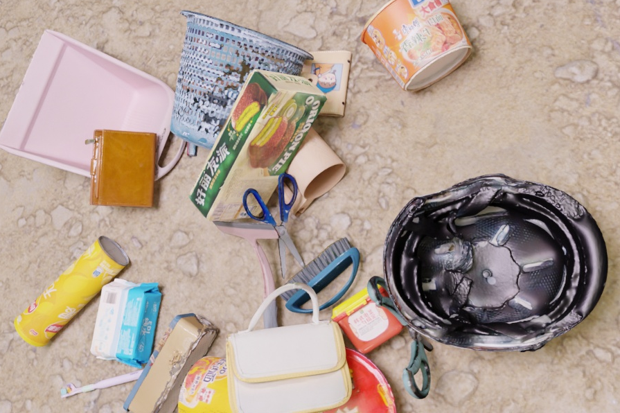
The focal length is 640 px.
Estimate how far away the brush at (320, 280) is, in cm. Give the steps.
Edge pixels: (288, 309), (357, 249)
Actual size across the view ≈ 14.2 cm
Size in pixels = sqrt((357 - 288)^2 + (309 - 249)^2) = 91 px
Depth = focal length * actual size / size in pixels = 640 * 14.2 / 91 = 99.9 cm
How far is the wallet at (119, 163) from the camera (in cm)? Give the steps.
Edge pixels: (123, 131), (123, 206)
Actual size across the view ≈ 12.9 cm
Size in pixels = 206 - 131 = 75 px
Depth = focal length * actual size / size in pixels = 640 * 12.9 / 75 = 110.1 cm
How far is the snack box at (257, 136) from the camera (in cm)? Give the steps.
Edge pixels: (293, 75), (220, 220)
Actual size across the view ≈ 24.6 cm
Size in pixels = sqrt((293 - 220)^2 + (220 - 75)^2) = 162 px
Depth = focal length * actual size / size in pixels = 640 * 24.6 / 162 = 97.2 cm
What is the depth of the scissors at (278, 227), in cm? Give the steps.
Edge pixels: (243, 193), (285, 277)
Actual size across the view ≈ 14.5 cm
Size in pixels = sqrt((285 - 243)^2 + (277 - 193)^2) = 94 px
Depth = focal length * actual size / size in pixels = 640 * 14.5 / 94 = 98.7 cm
